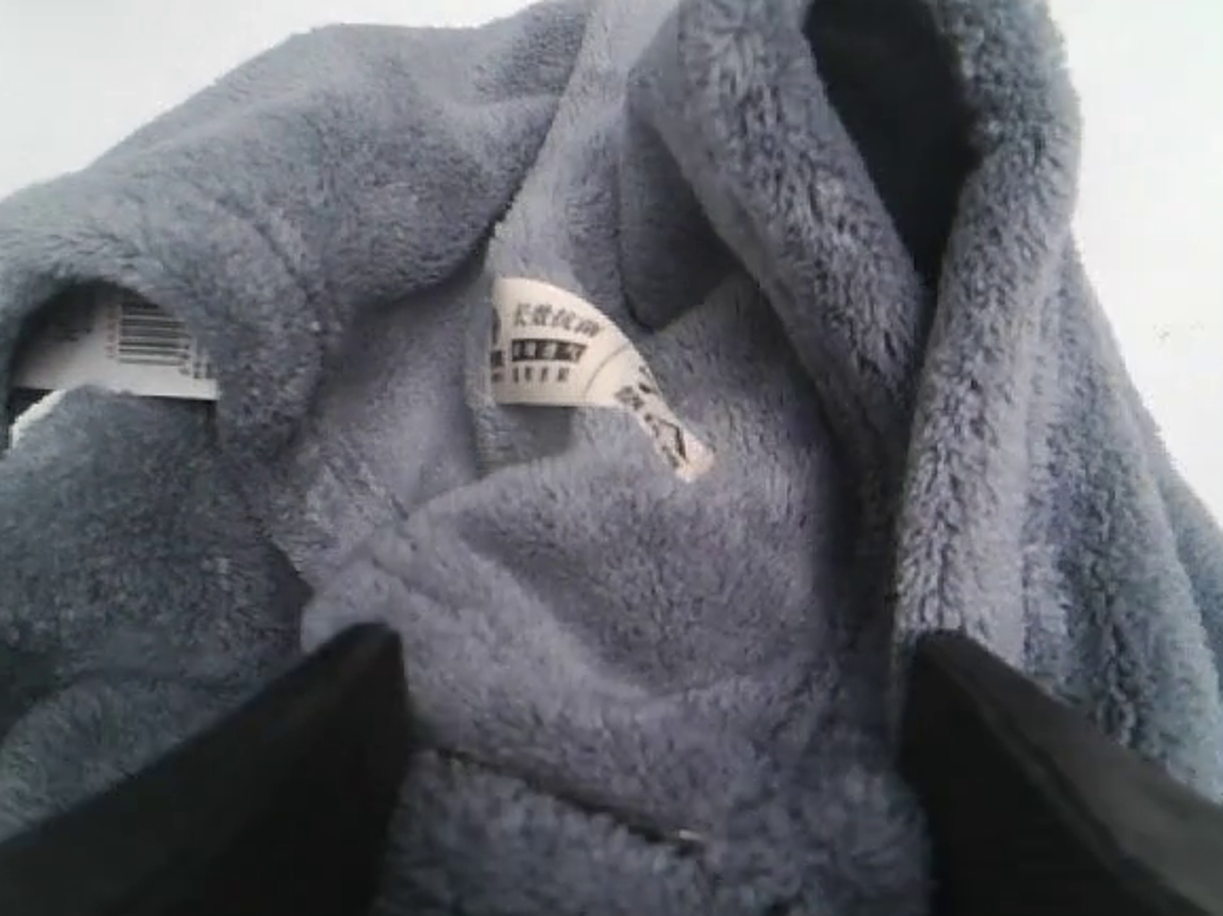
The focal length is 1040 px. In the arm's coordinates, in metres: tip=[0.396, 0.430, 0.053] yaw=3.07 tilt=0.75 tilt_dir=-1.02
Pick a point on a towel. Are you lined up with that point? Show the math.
Towel: at (661, 350)
Spot straight below the gripper: (656, 757)
Offset right in the picture ≈ -0.013 m
Offset up in the picture ≈ 0.061 m
Picture right, in the arm's axes = (cos(yaw), sin(yaw)) = (cos(3.07), sin(3.07)) = (-0.997, 0.072)
Picture up, in the arm's axes = (-sin(yaw), cos(yaw)) = (-0.072, -0.997)
Move = offset right × picture right + offset up × picture up = -0.013 × (-0.997, 0.072) + 0.061 × (-0.072, -0.997) = (0.009, -0.062) m
New position = tip + move = (0.396, 0.430) + (0.009, -0.062) = (0.405, 0.368) m
Distance to move = √(0.009² + (-0.062)²) = 0.063 m
Lined up (within 0.02 m)? 0.063 ≥ 0.02, so no
